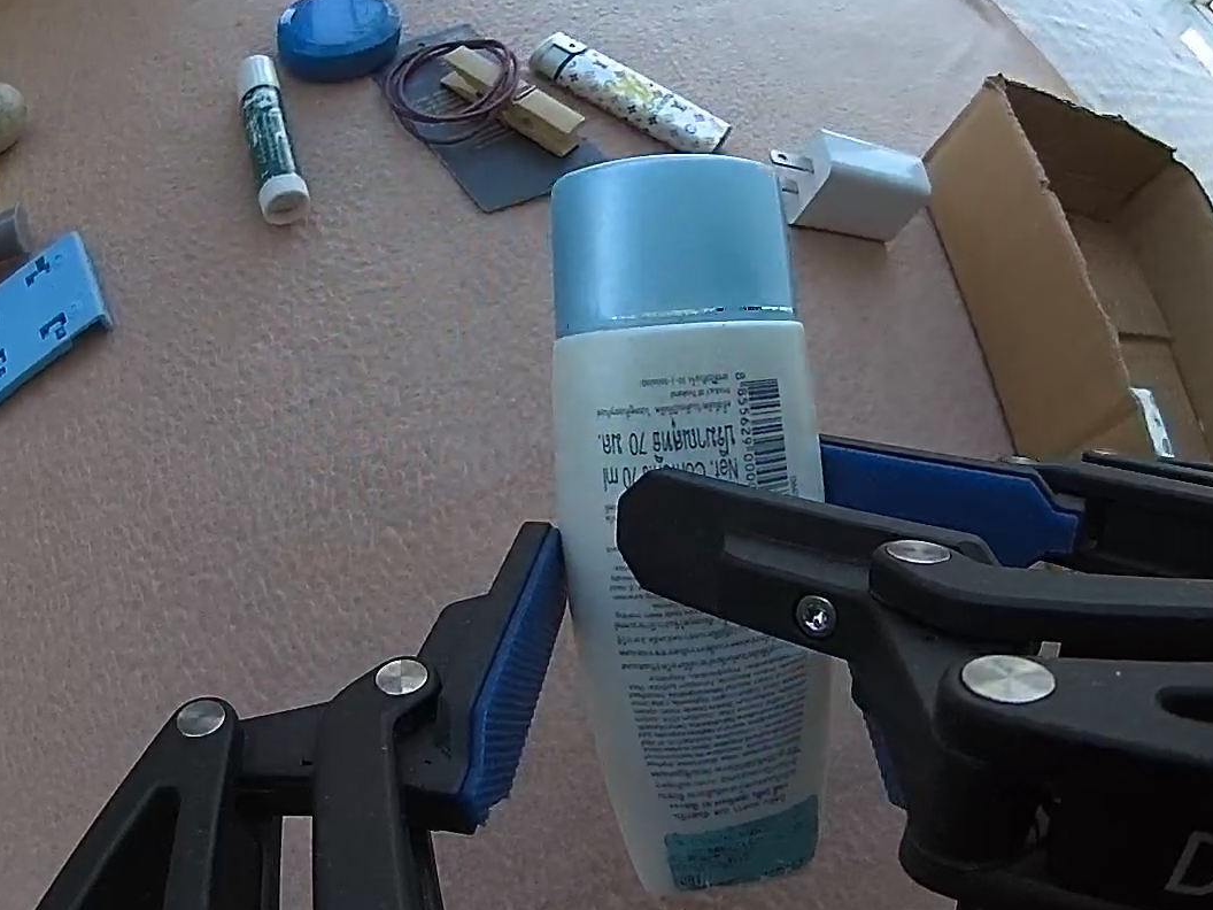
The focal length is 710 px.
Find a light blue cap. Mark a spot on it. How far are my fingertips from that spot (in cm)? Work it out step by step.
Where the fingertips would meet: at (697, 539), depth ~ 13.1 cm
Light blue cap: at (659, 241), depth ~ 11.4 cm
Forward = object depth - fingertip depth = 11.4 - 13.1 = -1.7 cm
Right of the fingertips ~ -0.6 cm
Down from the fingertips ~ -5.3 cm
Total distance = sqrt(forward**2 + right**2 + down**2) = sqrt((-1.7)**2 + (-0.6)**2 + (-5.3)**2) = 5.6 cm
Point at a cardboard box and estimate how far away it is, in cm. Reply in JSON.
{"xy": [1087, 303], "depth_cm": 21.6}
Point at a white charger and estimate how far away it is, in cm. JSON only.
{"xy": [844, 184], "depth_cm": 24.7}
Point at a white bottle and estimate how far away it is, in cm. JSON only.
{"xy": [679, 334], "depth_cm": 11.2}
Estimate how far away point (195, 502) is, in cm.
14.5
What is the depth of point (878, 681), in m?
0.067
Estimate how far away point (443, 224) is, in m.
0.212
